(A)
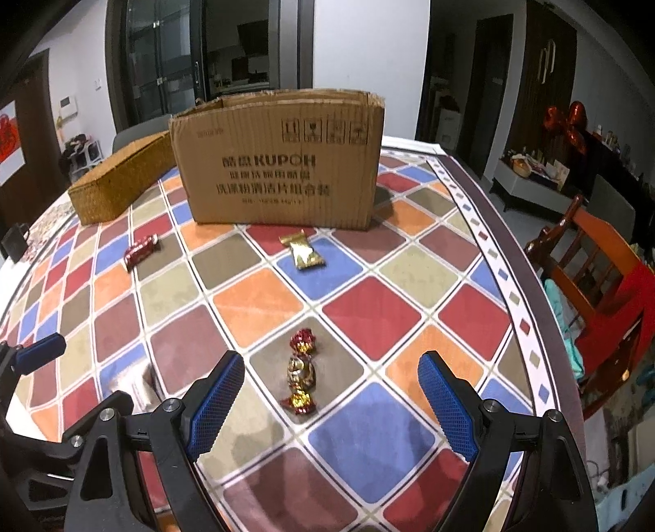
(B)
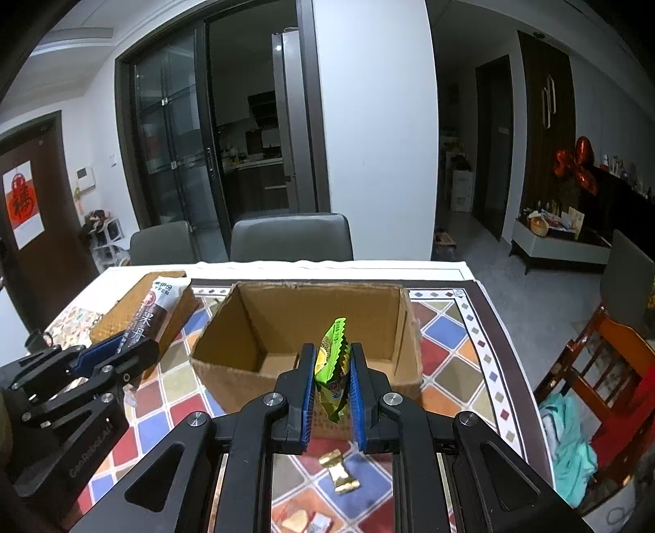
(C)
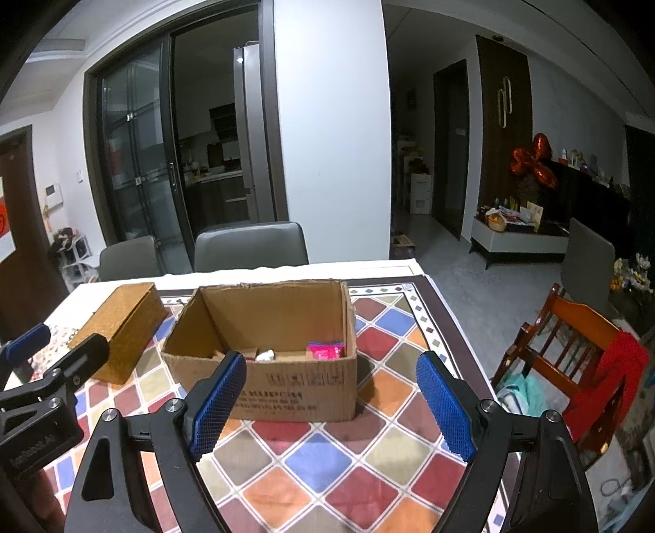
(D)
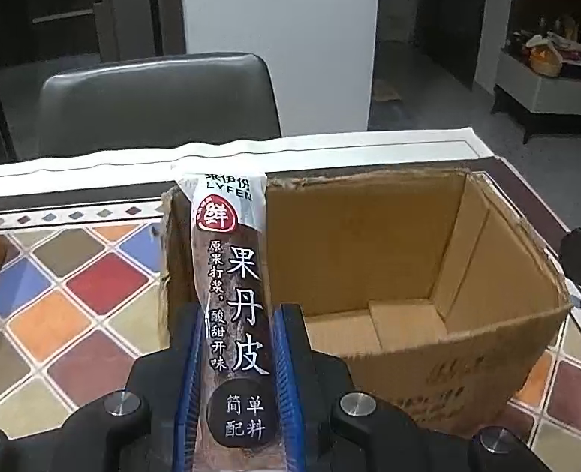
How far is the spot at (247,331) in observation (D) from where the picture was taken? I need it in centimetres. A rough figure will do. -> ~11 cm.
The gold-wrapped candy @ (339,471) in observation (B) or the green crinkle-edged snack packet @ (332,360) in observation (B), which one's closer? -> The green crinkle-edged snack packet.
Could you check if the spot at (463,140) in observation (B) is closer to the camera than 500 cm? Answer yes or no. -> Yes.
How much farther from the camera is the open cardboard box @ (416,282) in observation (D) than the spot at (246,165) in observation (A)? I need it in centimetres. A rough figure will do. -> 17 cm.
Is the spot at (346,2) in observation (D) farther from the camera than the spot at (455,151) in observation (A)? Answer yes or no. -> No.
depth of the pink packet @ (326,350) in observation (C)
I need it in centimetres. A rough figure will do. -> ~39 cm.
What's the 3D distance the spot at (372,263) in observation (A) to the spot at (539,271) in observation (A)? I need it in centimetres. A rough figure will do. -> ~54 cm.
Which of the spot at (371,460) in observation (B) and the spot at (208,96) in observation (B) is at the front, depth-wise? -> The spot at (371,460) in observation (B).
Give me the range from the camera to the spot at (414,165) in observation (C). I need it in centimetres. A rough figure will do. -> ~328 cm.
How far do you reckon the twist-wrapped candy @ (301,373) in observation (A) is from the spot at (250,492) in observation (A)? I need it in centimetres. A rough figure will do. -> ~10 cm.
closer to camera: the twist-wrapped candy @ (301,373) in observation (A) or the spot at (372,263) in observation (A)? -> The twist-wrapped candy @ (301,373) in observation (A).
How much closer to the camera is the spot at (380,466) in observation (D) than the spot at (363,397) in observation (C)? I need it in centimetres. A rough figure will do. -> 29 cm.
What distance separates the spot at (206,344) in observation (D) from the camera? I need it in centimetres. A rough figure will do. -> ~11 cm.
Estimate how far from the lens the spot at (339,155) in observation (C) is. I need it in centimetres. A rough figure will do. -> ~124 cm.
